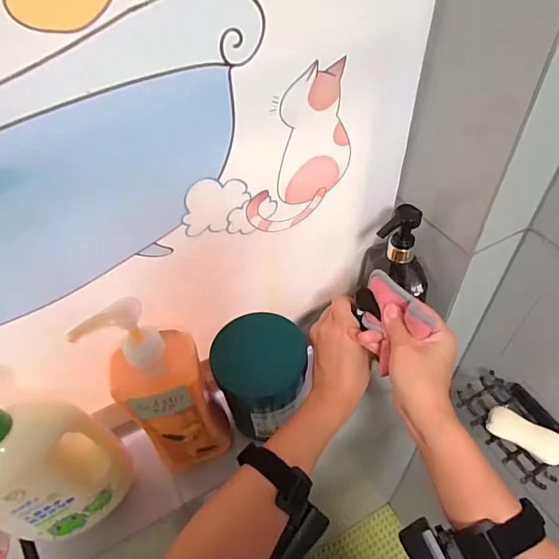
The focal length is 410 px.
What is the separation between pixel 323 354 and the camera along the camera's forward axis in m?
0.439

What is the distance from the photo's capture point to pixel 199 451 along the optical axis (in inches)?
19.36

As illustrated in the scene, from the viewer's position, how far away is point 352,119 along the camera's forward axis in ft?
1.248

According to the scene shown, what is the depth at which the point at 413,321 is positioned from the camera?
1.289 feet

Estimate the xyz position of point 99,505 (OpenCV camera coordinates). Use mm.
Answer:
(-198, 248, 452)

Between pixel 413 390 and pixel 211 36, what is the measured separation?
317 mm

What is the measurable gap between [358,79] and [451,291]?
258 millimetres

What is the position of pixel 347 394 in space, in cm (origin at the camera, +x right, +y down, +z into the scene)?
(6.9, 11.8, 42.0)

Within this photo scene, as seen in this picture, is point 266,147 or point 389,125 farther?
point 389,125

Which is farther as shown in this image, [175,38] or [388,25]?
[388,25]

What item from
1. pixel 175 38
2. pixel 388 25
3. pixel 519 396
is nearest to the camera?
pixel 175 38

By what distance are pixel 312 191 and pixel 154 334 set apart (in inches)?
8.29

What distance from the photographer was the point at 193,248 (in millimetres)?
394

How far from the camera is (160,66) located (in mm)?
268

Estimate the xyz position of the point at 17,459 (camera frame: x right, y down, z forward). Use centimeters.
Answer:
(-23.3, 16.1, 36.6)

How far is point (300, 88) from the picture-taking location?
0.332m

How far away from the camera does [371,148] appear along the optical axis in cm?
42.0

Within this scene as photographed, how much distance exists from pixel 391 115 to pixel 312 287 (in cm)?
22.8

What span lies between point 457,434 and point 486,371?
29.5cm

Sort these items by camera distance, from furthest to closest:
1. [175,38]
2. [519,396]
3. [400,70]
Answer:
[519,396] → [400,70] → [175,38]

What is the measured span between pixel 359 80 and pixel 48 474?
17.96 inches

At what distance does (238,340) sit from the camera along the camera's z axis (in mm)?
495

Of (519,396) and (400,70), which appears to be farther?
(519,396)
